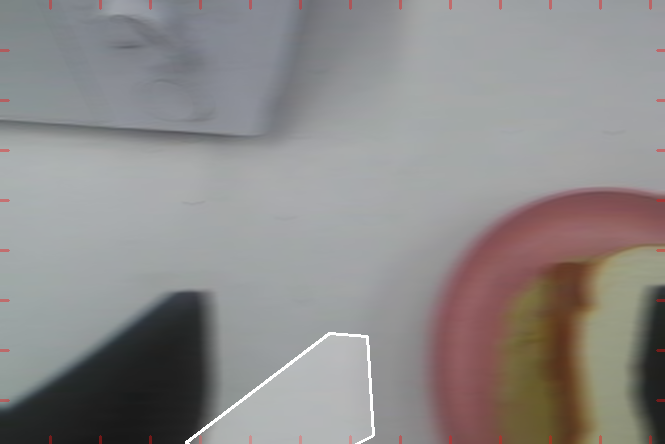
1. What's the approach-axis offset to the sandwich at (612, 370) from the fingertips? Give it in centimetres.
16.7
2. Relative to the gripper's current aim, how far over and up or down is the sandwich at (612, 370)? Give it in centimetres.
right by 8.5; down by 13.5
